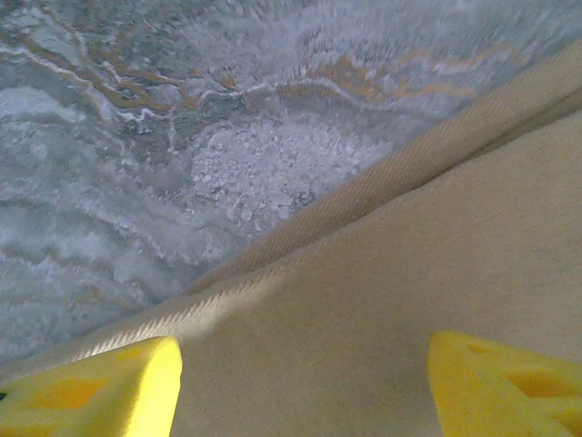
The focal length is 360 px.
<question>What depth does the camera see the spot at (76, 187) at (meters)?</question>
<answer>I'd say 0.13 meters.</answer>
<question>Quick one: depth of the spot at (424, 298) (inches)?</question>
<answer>Roughly 4 inches from the viewpoint.</answer>
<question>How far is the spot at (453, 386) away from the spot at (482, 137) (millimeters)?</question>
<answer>Just about 77 millimeters.</answer>
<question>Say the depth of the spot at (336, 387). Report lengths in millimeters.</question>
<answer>116 millimeters.</answer>
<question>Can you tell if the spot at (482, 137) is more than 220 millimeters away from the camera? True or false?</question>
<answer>False</answer>
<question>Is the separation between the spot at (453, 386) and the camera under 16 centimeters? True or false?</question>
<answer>True</answer>
